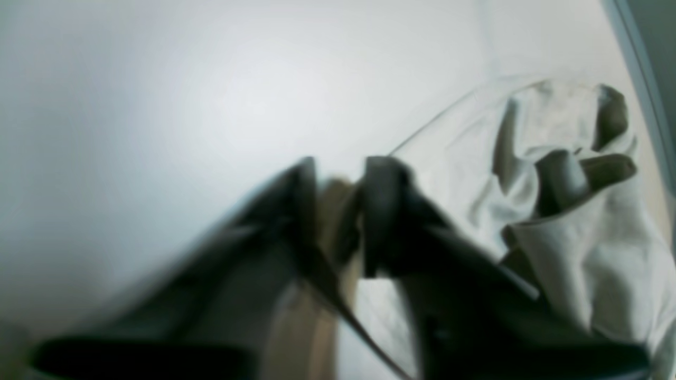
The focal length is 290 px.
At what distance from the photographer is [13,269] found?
0.066 metres

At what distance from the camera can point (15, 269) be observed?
66 millimetres

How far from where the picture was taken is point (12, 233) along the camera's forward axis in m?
0.066

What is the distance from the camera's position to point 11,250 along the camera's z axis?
0.215ft
